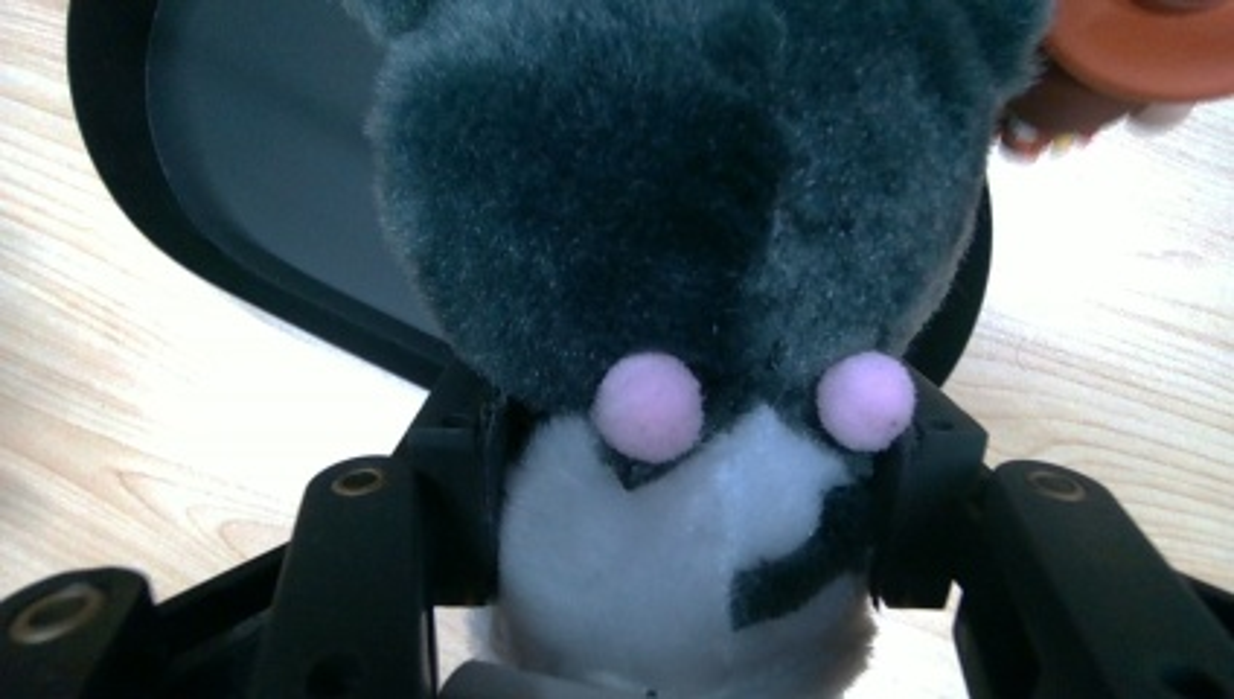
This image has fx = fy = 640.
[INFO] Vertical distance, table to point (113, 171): 1.0 inches
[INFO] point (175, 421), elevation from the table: 0.0 inches
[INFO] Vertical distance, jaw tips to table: 4.2 inches
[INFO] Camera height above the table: 8.6 inches
